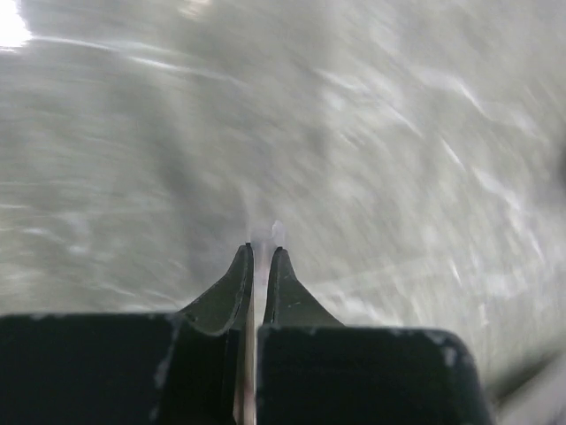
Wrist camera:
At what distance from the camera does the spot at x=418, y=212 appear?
approx. 0.242 m

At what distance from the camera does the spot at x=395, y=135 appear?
approx. 0.199 m

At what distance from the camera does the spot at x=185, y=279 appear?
approx. 0.194 m

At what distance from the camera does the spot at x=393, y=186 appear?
approx. 0.219 m

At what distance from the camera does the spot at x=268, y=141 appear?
approx. 0.170 m

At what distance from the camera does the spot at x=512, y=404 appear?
approx. 0.432 m

